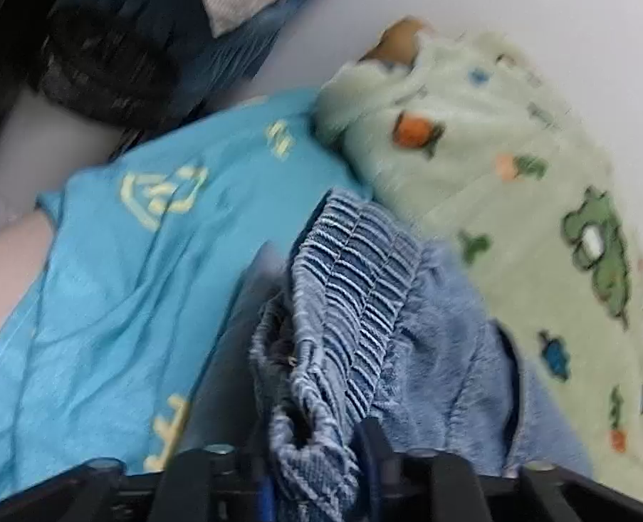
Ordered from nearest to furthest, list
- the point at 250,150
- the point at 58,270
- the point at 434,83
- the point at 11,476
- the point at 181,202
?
the point at 11,476
the point at 58,270
the point at 181,202
the point at 250,150
the point at 434,83

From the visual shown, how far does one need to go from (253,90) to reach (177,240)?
894mm

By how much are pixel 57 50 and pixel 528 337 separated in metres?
0.642

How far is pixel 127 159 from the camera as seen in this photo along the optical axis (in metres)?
0.368

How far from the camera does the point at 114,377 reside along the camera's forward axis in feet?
0.644

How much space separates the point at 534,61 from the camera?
3.192 ft

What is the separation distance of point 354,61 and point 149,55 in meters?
0.479

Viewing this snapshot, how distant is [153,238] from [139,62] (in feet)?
1.794

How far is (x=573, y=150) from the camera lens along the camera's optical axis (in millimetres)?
665

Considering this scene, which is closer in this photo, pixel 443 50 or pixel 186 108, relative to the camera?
pixel 443 50

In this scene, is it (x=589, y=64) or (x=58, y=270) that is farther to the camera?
(x=589, y=64)

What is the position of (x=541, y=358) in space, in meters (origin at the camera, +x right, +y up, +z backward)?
(0.235, -0.101, -0.524)

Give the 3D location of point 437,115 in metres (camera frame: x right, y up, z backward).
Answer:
(0.128, 0.163, -0.563)

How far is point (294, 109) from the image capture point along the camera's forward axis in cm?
57.5

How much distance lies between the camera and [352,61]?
1.056 metres

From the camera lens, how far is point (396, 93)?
0.536 meters

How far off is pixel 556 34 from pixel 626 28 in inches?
6.38

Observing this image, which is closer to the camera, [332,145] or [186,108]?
[332,145]

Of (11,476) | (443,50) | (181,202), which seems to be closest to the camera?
(11,476)

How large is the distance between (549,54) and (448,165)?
0.620 meters

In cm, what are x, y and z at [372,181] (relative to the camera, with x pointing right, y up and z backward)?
(5.2, 8.3, -54.3)

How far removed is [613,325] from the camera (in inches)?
23.41

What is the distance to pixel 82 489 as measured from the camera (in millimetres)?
82
